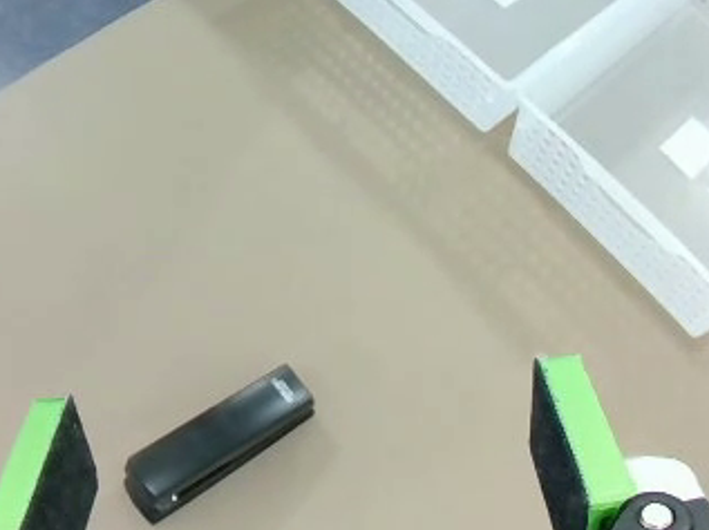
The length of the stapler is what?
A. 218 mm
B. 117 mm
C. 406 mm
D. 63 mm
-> B.
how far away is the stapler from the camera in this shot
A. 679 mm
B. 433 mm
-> B.
